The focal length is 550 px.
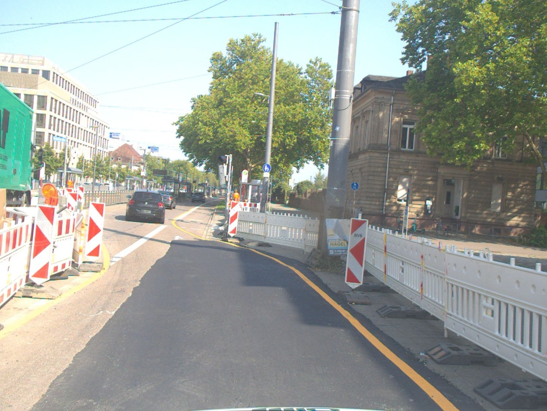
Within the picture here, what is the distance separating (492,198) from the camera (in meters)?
42.4

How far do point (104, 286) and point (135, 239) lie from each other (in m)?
8.04

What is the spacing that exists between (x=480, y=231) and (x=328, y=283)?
33681 mm

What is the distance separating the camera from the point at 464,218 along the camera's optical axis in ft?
137

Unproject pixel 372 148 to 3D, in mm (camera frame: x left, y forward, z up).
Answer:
(-7363, 41208, 4078)

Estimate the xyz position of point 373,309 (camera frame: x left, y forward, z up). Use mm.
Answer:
(-1530, 8495, -1519)

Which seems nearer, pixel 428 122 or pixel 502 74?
pixel 502 74

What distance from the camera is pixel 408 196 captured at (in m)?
42.0

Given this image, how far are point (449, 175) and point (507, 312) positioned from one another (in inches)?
1496

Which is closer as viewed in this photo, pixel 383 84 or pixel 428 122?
pixel 428 122

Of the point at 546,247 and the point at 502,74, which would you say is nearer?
the point at 502,74

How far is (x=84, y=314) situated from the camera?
734cm

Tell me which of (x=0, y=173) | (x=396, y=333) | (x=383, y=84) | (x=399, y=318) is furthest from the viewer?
(x=383, y=84)

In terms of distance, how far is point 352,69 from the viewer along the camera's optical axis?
1288 centimetres

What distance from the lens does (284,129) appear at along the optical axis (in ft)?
194

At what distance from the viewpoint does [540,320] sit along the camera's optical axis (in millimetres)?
5120

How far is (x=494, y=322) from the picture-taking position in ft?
19.2

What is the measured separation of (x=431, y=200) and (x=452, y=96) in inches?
335

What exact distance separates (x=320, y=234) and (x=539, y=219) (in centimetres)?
2894

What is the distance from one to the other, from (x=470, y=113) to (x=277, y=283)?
80.7 ft

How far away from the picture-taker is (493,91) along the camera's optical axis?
101ft

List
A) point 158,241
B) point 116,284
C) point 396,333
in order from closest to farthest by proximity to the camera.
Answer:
point 396,333, point 116,284, point 158,241

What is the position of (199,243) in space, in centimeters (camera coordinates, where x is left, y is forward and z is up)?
(229, 1713, -110)
